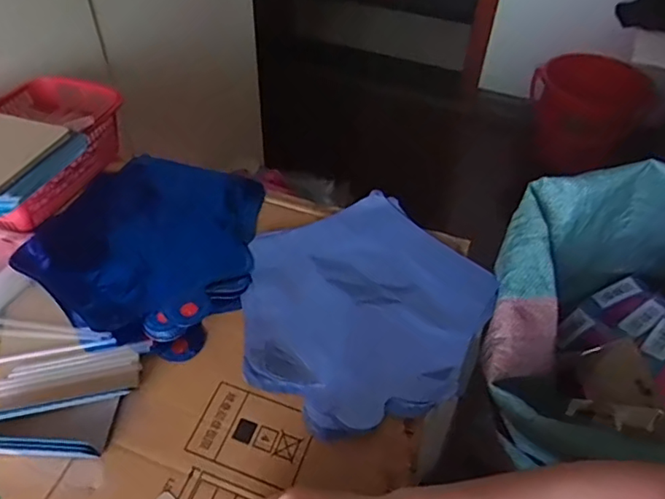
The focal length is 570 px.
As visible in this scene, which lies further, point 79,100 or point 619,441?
point 79,100

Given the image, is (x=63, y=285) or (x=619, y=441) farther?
(x=63, y=285)

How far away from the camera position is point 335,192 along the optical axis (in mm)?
1286

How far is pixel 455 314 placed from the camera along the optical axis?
0.553m

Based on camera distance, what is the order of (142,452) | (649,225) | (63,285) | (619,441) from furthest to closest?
1. (649,225)
2. (63,285)
3. (619,441)
4. (142,452)

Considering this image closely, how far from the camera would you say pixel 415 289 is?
564 mm

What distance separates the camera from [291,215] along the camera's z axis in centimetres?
64.6

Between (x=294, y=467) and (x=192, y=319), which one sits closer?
(x=294, y=467)

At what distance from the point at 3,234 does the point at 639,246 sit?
29.33 inches

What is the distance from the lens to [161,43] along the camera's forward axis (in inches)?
55.87

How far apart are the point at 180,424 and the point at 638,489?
334 millimetres

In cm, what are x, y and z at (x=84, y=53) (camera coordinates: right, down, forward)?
(-36.0, -28.4, 80.8)

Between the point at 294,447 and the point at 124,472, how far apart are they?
133 mm

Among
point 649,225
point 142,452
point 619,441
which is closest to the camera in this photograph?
point 142,452

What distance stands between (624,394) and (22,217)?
2.208 ft

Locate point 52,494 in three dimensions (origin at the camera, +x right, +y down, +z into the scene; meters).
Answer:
(-0.210, 0.183, 0.416)

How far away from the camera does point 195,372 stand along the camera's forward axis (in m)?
0.499

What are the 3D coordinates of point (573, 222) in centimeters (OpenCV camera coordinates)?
(25.1, -2.8, 60.5)

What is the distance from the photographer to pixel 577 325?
2.369 feet

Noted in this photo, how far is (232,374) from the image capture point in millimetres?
496

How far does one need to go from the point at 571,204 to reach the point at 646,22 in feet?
7.057

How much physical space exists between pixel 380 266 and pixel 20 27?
0.562m

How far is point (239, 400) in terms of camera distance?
1.572ft
